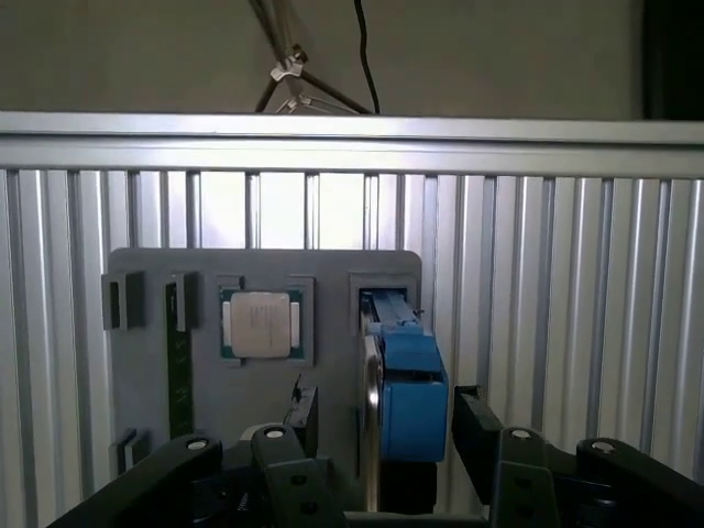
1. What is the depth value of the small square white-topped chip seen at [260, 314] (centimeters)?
26.9 cm
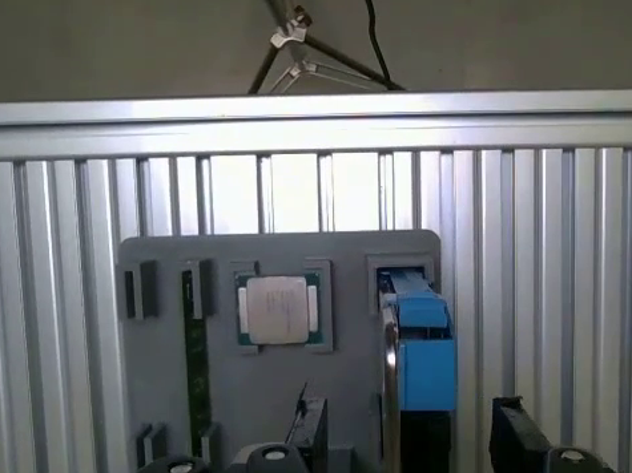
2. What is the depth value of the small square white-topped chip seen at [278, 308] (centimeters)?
32.1 cm
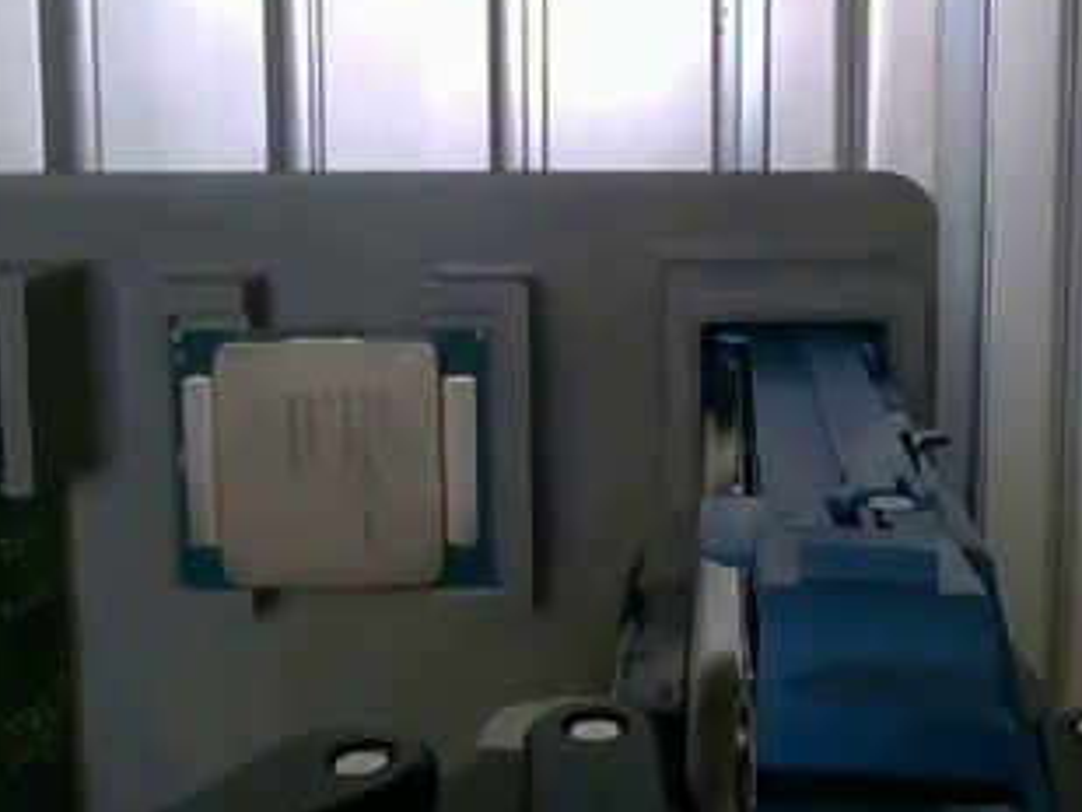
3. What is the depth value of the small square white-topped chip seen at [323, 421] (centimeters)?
22.3 cm
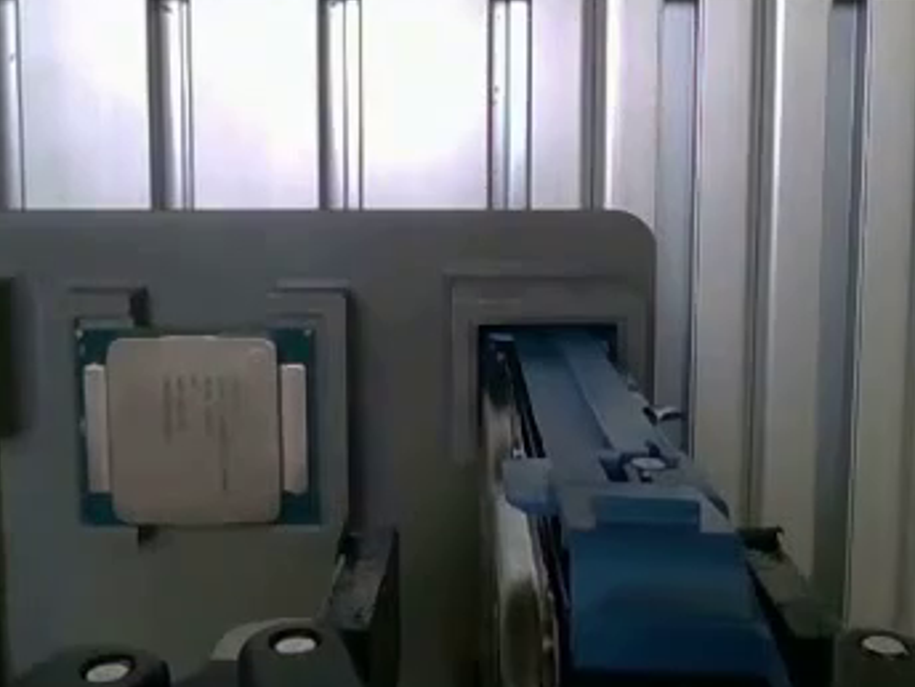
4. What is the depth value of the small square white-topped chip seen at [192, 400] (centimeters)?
22.4 cm
